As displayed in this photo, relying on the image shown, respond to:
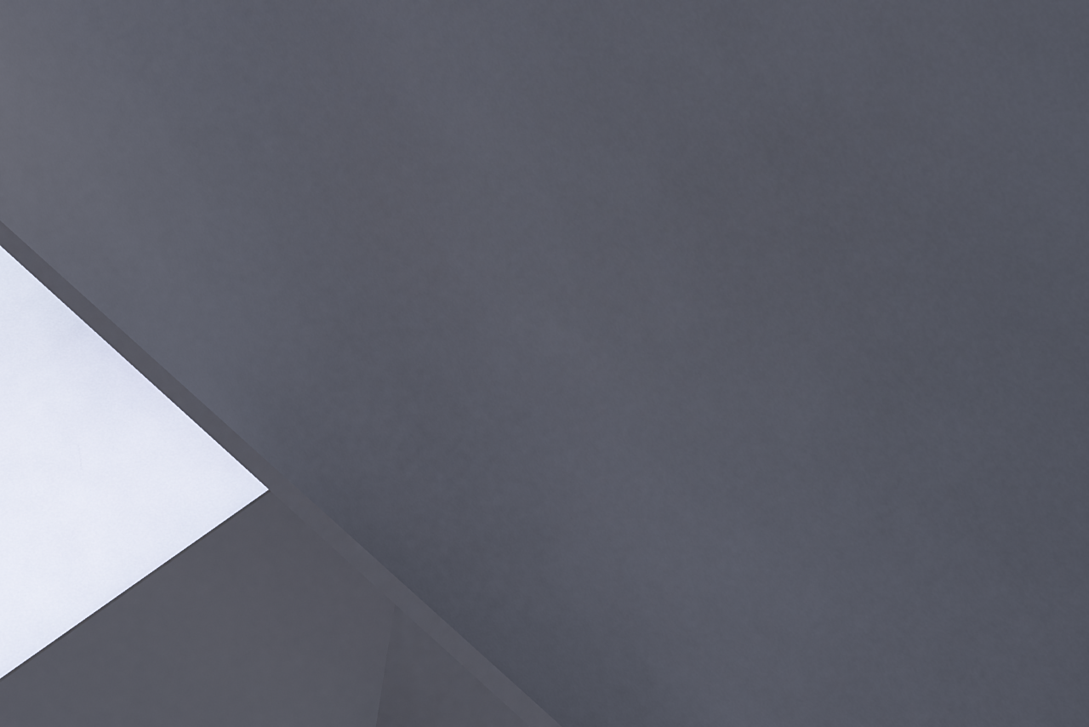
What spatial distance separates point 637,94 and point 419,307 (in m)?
0.10

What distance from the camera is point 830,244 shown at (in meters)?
0.34

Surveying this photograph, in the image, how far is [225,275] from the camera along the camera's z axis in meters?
0.48

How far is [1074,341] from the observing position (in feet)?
1.03

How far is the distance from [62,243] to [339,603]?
13.7 centimetres

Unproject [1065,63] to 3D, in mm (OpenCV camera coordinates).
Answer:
(69, -40, 288)

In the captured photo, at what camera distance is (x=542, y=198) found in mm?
385

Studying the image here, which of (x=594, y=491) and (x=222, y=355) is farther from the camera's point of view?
(x=222, y=355)

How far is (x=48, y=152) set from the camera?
0.51 metres

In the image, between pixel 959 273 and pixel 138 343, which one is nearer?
pixel 959 273

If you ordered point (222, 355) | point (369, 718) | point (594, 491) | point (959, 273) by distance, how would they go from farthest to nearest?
point (369, 718) → point (222, 355) → point (594, 491) → point (959, 273)

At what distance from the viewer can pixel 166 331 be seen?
0.52 metres

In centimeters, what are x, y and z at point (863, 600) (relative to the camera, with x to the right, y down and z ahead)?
(5.6, 4.1, 37.9)

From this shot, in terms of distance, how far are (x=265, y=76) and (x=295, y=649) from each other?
217 mm

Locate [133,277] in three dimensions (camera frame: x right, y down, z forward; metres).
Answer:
(-0.097, -0.020, 0.514)

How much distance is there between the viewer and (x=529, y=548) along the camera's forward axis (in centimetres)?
45.0

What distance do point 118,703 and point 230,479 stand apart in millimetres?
88

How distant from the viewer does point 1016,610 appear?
352mm

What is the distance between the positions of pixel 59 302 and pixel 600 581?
0.30 metres

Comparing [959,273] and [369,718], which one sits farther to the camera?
[369,718]

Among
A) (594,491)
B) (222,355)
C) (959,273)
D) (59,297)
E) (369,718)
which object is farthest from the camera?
(369,718)

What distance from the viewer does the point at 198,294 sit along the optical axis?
0.50 m

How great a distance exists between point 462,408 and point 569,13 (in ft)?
0.36
